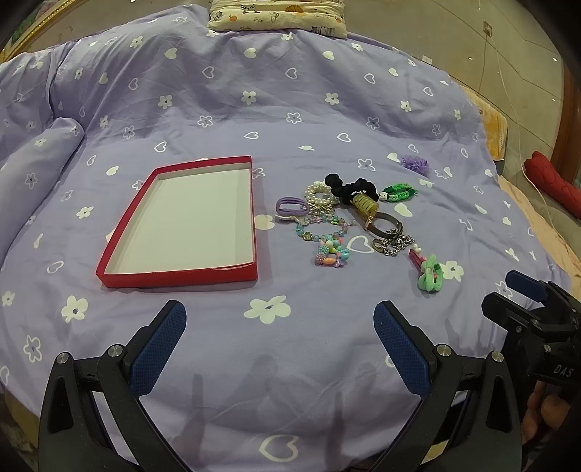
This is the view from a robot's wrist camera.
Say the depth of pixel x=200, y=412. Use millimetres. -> About 128 millimetres.
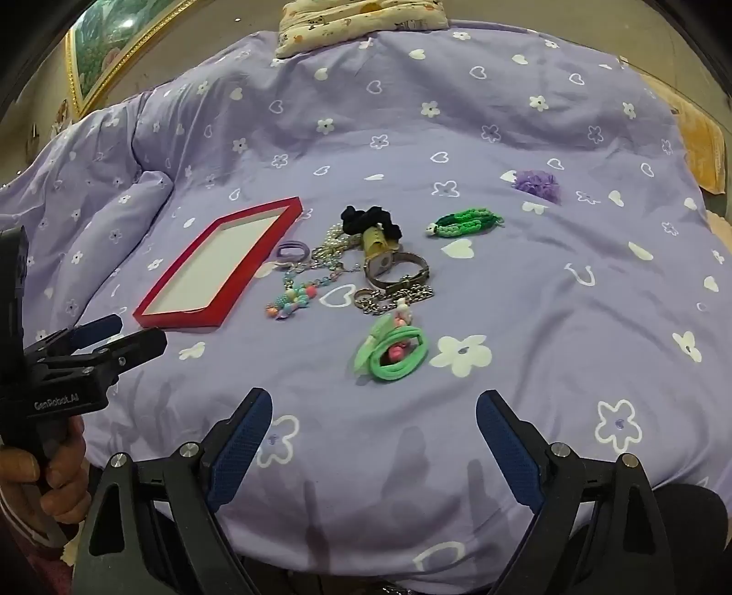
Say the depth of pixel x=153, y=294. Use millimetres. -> About 372 millimetres.
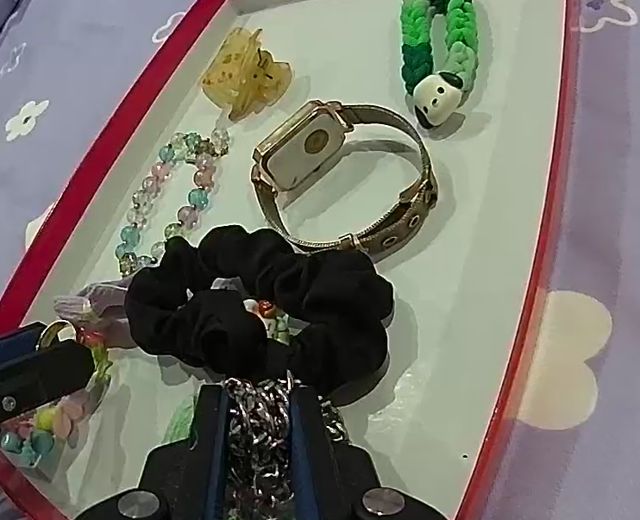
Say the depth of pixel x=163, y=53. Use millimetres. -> About 271 millimetres.
